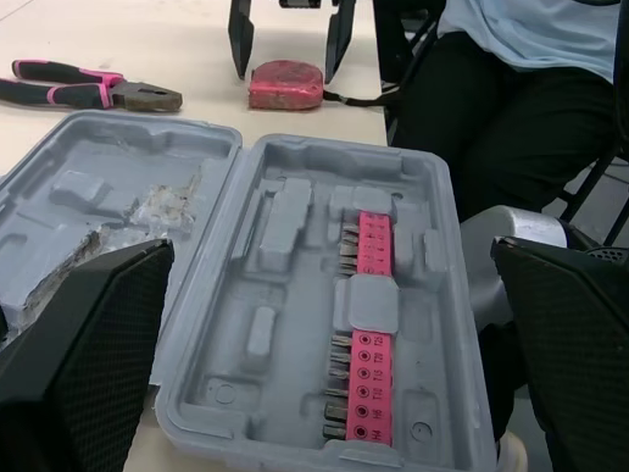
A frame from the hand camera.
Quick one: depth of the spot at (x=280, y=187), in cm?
27.9 centimetres.
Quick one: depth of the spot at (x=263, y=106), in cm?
37.6 centimetres.
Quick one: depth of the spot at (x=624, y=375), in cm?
6.5 centimetres.
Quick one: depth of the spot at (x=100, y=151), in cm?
30.2 centimetres.
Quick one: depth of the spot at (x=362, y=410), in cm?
17.8 centimetres.
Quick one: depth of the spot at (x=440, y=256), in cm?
24.2 centimetres.
